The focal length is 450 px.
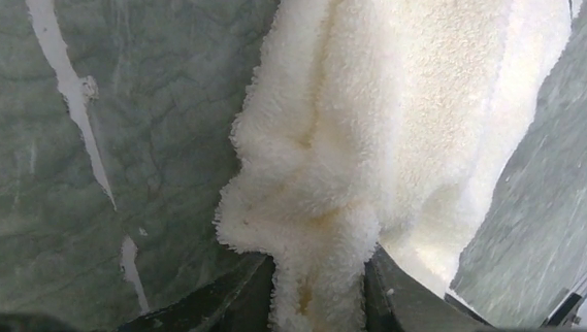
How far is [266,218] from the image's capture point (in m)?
0.13

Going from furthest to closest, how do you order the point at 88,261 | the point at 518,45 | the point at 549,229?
the point at 549,229 → the point at 518,45 → the point at 88,261

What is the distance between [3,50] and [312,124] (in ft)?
0.23

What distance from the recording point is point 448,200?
0.524 feet

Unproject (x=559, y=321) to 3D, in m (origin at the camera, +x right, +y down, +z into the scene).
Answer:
(0.308, 0.179, 0.477)

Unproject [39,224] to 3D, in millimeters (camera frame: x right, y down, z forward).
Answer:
(-55, 13, 102)

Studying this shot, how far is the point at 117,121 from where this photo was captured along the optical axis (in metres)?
0.10

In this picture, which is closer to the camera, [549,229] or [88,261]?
[88,261]

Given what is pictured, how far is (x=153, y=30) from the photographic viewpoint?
0.10m

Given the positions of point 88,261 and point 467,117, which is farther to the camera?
point 467,117

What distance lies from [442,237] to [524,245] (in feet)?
0.60

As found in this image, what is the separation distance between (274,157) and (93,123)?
0.147ft

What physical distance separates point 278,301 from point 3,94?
3.16 inches

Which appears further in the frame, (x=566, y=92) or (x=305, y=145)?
(x=566, y=92)

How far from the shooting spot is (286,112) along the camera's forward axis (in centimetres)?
12.2

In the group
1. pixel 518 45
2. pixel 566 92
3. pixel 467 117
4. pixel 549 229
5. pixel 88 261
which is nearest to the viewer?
pixel 88 261

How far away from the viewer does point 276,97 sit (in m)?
0.12

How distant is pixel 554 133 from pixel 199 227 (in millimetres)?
252

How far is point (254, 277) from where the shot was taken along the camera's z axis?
0.10m

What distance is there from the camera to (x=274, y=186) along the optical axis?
12.6cm

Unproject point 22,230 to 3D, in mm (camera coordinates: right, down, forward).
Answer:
(-58, 14, 100)

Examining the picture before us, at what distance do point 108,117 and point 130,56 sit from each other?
0.01 m

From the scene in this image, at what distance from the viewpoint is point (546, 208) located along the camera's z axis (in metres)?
0.33
